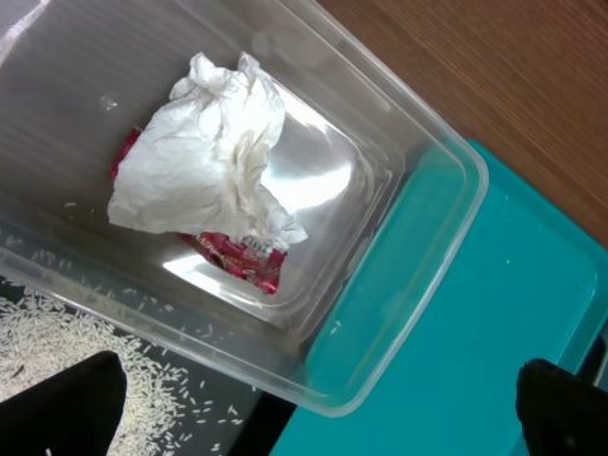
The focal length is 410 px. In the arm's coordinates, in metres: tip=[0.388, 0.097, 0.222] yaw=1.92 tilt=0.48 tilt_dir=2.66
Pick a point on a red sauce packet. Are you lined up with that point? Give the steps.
Red sauce packet: pixel (247, 259)
Where the gripper would land: (221, 243)
Offset right in the image ~ 0.017 m
Offset up in the image ~ -0.012 m
Image right, in the arm's axes = (cos(yaw), sin(yaw)) = (cos(1.92), sin(1.92)) = (-0.342, 0.940)
Image up, in the arm's axes = (-sin(yaw), cos(yaw)) = (-0.940, -0.342)
Move = offset right * image right + offset up * image up = 0.017 * (-0.342, 0.940) + (-0.012) * (-0.940, -0.342) = (0.005, 0.020) m
Target = tip + move = (0.388, 0.097) + (0.005, 0.020) = (0.393, 0.117) m
Length of the move = sqrt(0.005**2 + 0.020**2) = 0.021 m
Lined up (within 0.02 m)? 0.021 >= 0.02, so no
